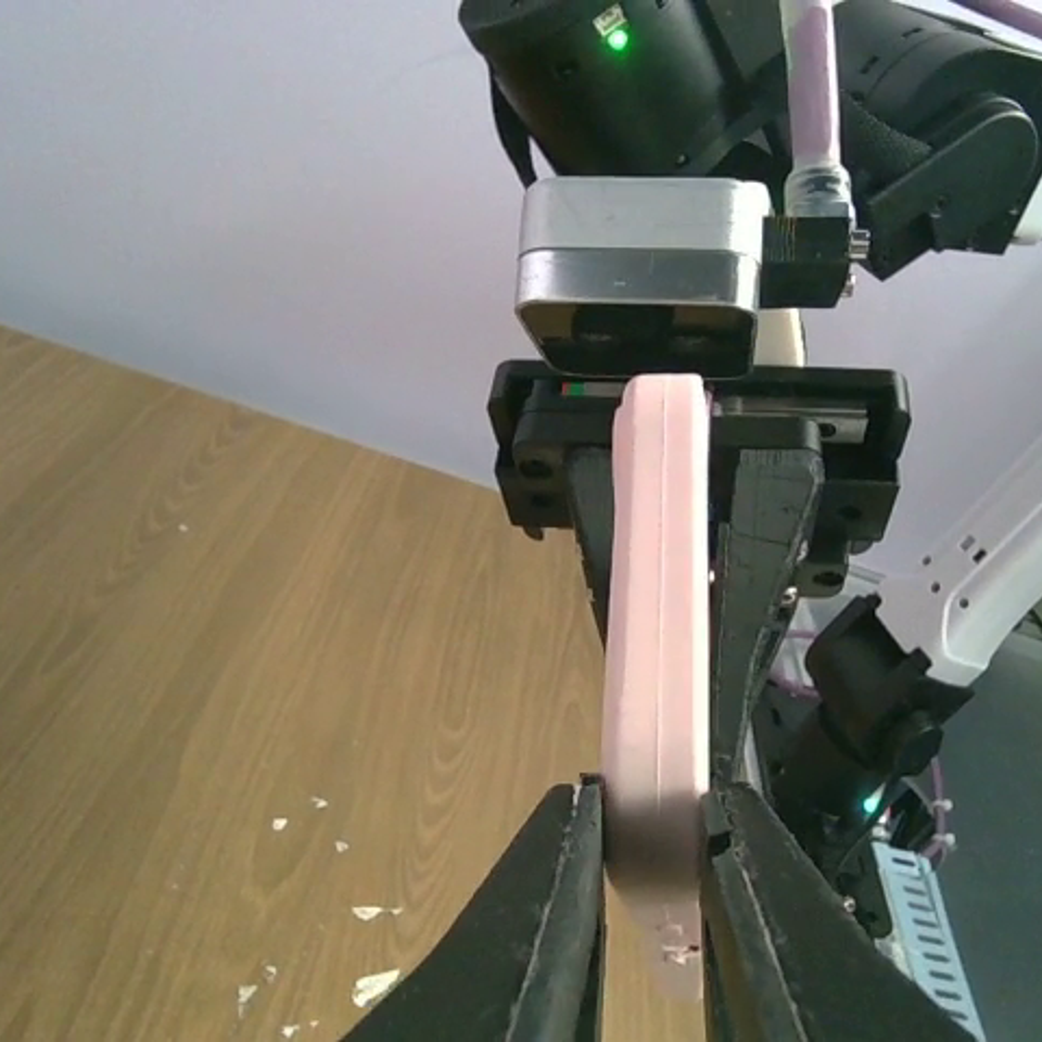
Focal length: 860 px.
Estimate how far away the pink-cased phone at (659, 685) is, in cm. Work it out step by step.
Real size ≈ 1.2 cm
Edge pixels: (606, 685), (706, 685)
Size in pixels = 706 - 606 = 100 px
Distance = focal length · real size / size in pixels = 860 · 1.2 / 100 = 10.3 cm
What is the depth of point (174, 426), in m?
0.612
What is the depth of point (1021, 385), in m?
0.751
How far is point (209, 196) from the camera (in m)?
0.628
